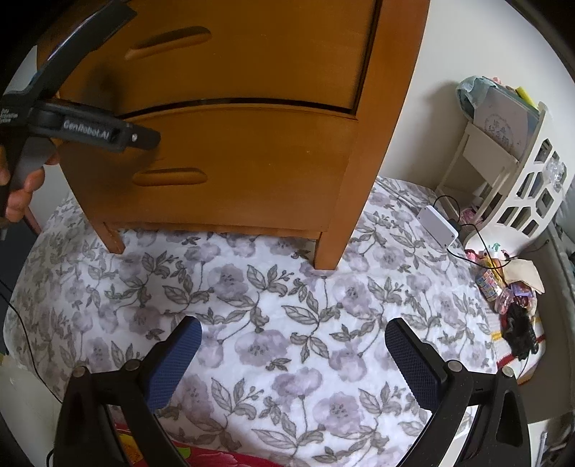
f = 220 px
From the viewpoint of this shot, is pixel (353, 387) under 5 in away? Nope
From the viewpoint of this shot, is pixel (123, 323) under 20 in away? Yep
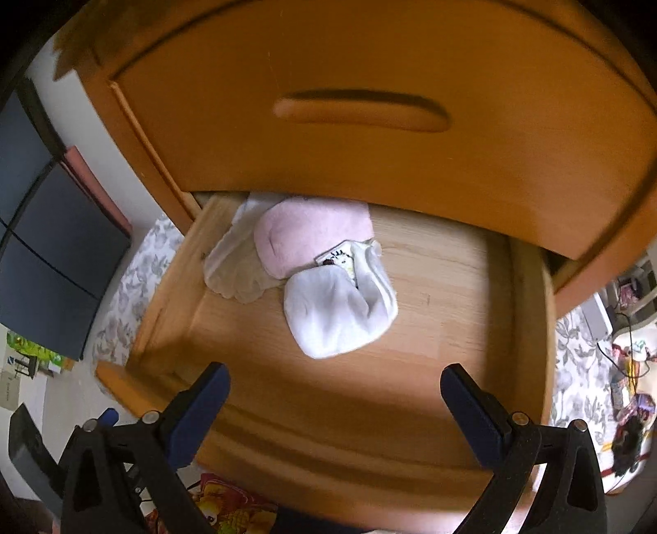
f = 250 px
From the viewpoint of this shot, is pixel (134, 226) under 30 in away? Nope
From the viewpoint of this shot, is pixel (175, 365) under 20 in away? Yep
